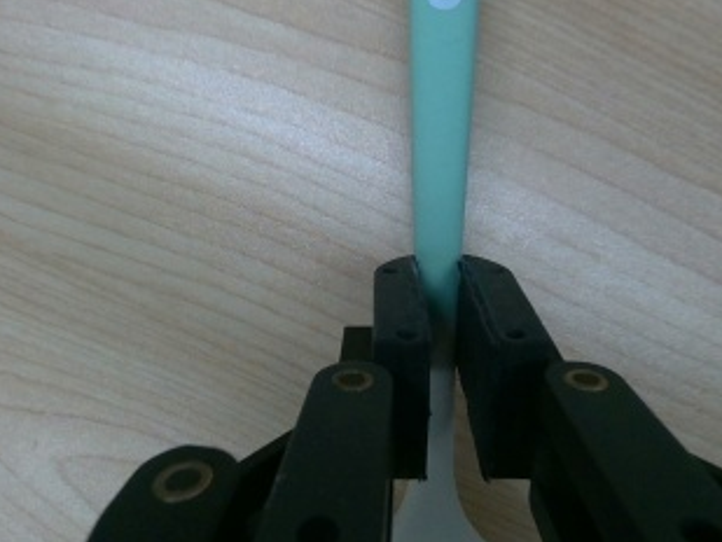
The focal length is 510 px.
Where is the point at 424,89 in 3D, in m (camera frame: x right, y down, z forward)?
(0.011, -0.031, 0.085)

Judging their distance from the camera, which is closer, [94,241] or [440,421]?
[440,421]

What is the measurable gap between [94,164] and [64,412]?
6.1cm

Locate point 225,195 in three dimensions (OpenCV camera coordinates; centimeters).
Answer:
(-3.2, -1.8, 12.3)

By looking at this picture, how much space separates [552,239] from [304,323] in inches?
2.42

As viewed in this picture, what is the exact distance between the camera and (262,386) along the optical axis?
12.3 cm

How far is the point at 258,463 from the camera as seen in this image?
66mm

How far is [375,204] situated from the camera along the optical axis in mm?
120

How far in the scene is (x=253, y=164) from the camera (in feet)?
0.401

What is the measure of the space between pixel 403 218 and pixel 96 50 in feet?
0.279

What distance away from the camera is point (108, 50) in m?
0.126

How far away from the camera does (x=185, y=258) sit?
0.124 meters

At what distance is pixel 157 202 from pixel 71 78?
0.123ft

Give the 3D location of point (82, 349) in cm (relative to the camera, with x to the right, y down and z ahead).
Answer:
(-6.7, 1.9, 12.7)

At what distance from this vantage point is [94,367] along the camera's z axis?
0.127 meters

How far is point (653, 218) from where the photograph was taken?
113 millimetres

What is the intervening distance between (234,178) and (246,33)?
0.035 meters

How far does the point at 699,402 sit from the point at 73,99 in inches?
6.53

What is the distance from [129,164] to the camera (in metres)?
0.126
